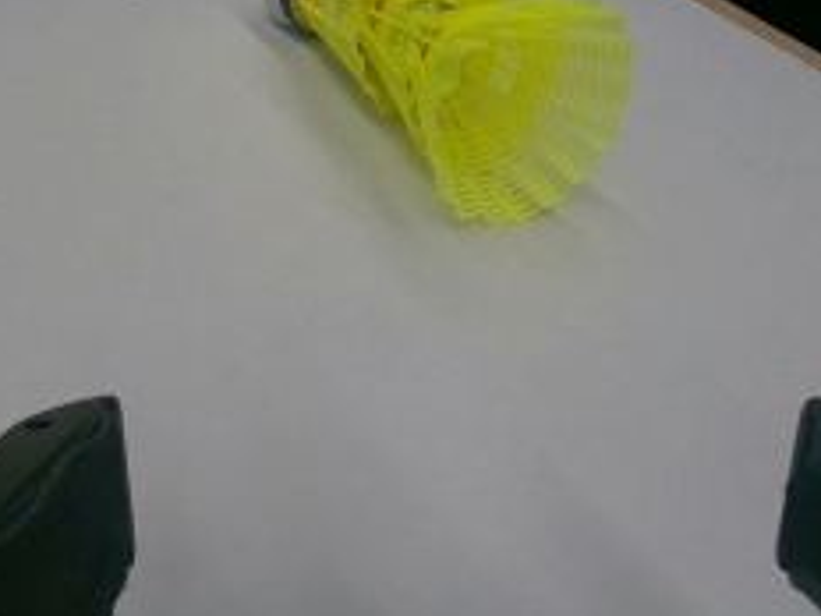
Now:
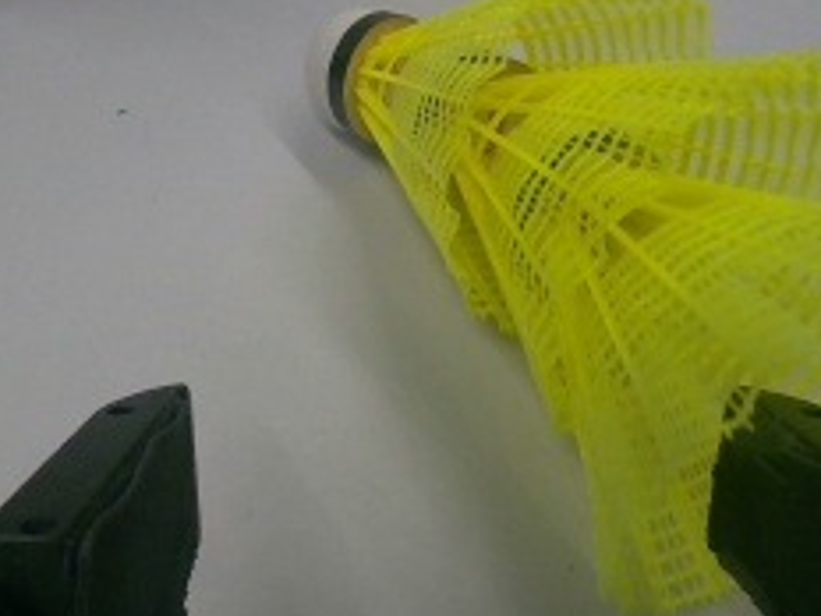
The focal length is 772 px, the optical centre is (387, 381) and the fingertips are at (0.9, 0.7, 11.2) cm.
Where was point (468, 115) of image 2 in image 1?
[360, 4]
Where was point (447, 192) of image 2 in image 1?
[357, 47]
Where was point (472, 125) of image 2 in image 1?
[363, 9]
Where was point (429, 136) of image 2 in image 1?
[343, 20]
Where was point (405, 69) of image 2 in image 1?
out of view
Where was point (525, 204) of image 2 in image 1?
[394, 45]
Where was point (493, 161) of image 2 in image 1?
[375, 25]
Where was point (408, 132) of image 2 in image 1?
[332, 20]
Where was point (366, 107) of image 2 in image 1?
[305, 10]
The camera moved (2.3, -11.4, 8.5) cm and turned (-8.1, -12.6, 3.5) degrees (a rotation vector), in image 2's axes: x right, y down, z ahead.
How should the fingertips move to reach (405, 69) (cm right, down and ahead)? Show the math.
Same point in image 1: out of view, so can't triangulate
Depth by eye ~ 14.4 cm
Right of the camera = (x - centre x) * depth / focal length = (405 - 387) * 14.4 / 772 = 0.3 cm
Down from the camera = (y - centre y) * depth / focal length = (69 - 381) * 14.4 / 772 = -5.8 cm
Offset = (right, down, depth) - fingertips = (0.3, -5.8, 14.4) - (0.9, 0.7, 11.2) = (-0.6, -6.5, 3.2) cm
Between the fingers? no
